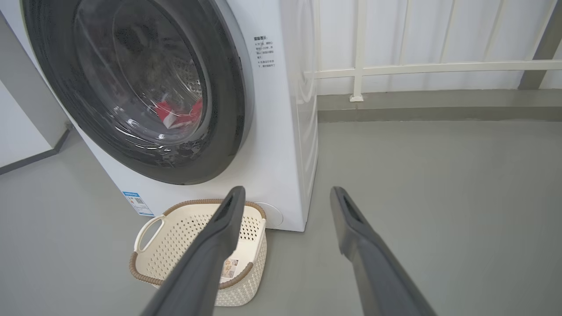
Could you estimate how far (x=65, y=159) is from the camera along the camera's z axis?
55.38 inches

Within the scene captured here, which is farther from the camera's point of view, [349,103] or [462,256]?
[349,103]

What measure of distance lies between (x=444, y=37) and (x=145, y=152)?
1.396 meters

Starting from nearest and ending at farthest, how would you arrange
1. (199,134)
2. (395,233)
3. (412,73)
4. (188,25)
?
1. (188,25)
2. (199,134)
3. (395,233)
4. (412,73)

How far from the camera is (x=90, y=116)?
0.517m

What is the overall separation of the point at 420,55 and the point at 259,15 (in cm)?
115.6

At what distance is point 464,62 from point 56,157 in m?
2.597

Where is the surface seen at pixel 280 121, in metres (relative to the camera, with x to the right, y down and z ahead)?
(0.000, -0.108, 0.423)

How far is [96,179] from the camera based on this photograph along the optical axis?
1.124 m

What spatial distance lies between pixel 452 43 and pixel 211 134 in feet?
4.229

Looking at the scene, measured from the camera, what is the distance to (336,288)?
0.515 meters

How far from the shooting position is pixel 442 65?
1075mm

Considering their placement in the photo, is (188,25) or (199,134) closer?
(188,25)

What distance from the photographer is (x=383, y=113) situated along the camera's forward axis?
1.158m

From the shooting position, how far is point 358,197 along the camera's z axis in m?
0.746

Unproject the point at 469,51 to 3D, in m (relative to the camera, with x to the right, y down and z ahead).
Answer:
(0.942, -0.627, 1.022)

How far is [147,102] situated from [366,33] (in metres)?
1.116

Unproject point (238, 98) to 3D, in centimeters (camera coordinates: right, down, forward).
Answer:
(-7.5, -13.8, 37.7)

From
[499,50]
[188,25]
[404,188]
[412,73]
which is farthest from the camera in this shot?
[412,73]

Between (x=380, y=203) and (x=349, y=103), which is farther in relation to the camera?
(x=349, y=103)

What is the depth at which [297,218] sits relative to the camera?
23.40 inches

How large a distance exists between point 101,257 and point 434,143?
136.0cm

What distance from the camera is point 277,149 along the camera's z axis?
46.6 cm
